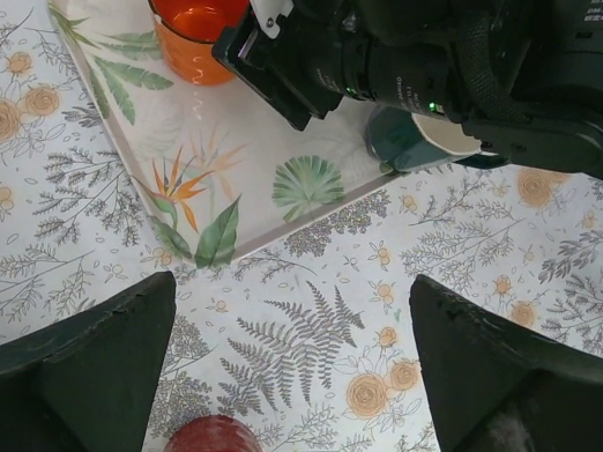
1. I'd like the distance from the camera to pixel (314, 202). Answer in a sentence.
It's about 16.9 inches away.
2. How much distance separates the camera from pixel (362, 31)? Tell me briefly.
Around 9.6 inches.
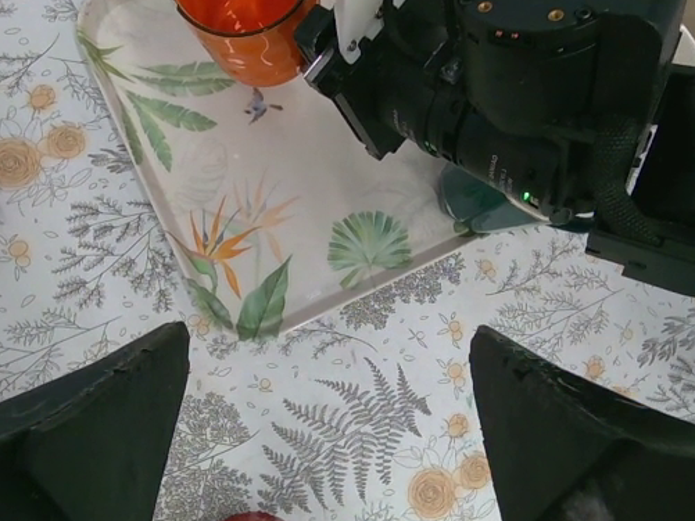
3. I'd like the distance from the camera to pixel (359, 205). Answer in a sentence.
It's about 17.6 inches away.
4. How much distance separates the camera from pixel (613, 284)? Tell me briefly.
Around 19.7 inches.
